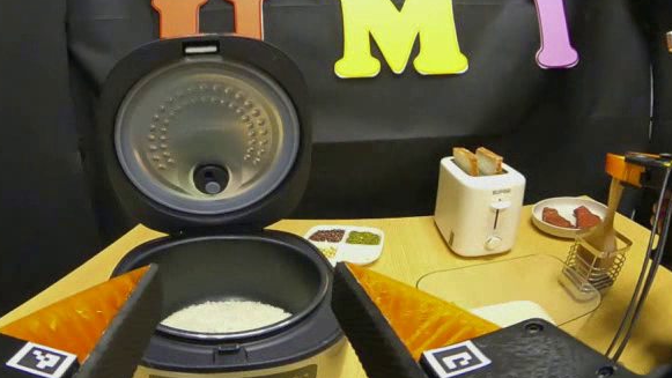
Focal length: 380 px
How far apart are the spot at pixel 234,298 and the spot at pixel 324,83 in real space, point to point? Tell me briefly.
0.634 metres or so.
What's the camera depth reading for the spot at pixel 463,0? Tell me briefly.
I'd estimate 0.836 metres.
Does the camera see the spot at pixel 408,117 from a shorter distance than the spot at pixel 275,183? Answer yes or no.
no
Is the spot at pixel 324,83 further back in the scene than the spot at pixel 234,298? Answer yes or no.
yes
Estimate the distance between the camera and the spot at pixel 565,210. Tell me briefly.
About 0.769 metres.
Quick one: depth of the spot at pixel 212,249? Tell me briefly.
0.405 metres or so.
